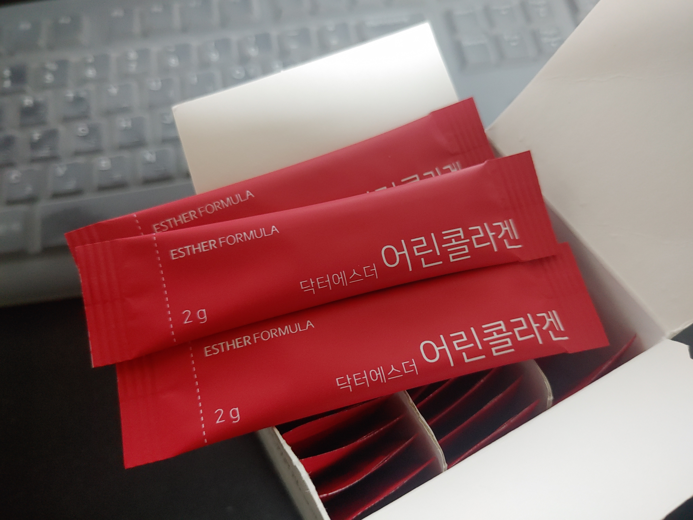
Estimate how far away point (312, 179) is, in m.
0.12
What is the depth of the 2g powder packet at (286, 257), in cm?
11.4
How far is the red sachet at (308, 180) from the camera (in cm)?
12.6
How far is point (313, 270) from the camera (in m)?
0.11
